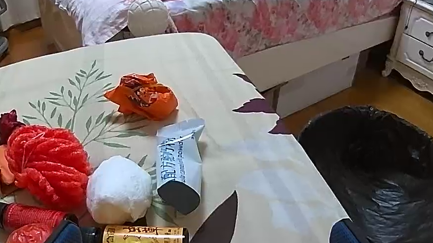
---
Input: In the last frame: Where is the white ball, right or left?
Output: left
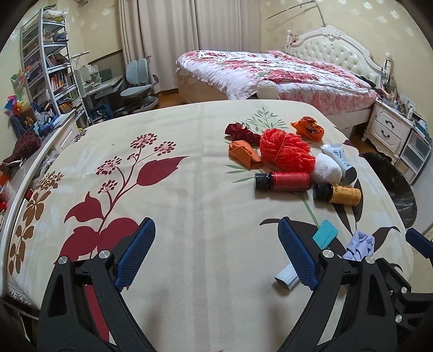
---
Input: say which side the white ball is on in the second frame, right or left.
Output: right
